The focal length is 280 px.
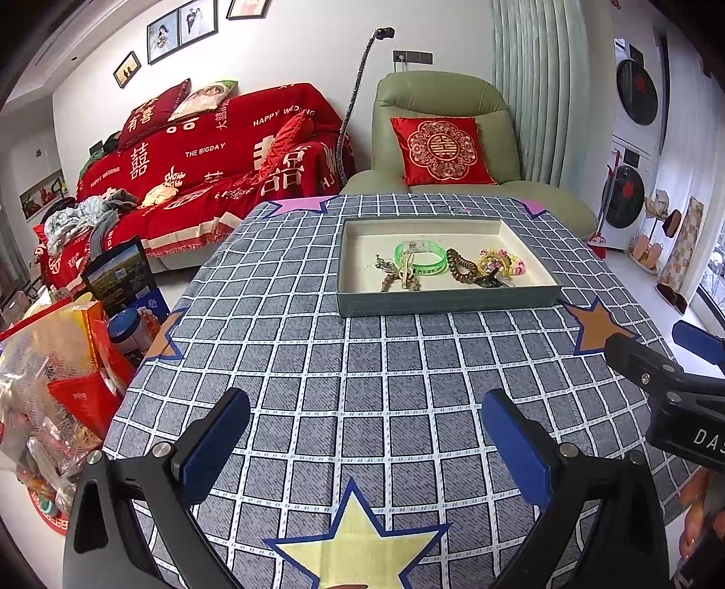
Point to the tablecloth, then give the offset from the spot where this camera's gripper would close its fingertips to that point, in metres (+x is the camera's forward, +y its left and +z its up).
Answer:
[316, 362], offset (0.147, 0.050, -0.018)

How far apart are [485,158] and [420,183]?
1.303 ft

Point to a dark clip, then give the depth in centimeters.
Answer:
[491,281], 34.0 centimeters

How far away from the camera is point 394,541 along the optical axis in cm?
14.7

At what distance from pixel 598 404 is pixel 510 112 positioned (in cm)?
164.0

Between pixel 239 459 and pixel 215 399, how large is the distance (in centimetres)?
7.2

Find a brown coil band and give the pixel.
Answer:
(460, 265)

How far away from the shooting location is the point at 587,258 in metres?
0.415

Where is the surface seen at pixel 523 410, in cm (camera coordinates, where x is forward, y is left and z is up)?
(21.8, -14.7, -9.3)

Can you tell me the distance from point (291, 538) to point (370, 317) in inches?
9.52

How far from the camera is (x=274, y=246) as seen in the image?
1.549 feet

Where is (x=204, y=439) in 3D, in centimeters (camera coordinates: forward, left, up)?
(6.9, 5.0, -4.0)

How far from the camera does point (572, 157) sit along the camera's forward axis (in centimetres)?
85.4

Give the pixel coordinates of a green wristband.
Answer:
(422,258)

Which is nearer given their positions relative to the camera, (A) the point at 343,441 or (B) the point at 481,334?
(A) the point at 343,441

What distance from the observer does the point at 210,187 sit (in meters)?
1.199

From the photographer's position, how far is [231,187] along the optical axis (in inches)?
43.29

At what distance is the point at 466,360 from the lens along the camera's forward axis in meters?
0.268

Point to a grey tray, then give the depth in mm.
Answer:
(447,303), 311 mm

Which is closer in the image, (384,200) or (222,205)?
(384,200)

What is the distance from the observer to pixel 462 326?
303 mm

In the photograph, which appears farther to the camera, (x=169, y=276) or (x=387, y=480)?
(x=169, y=276)

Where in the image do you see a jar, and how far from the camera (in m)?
[128,334], 0.407 m
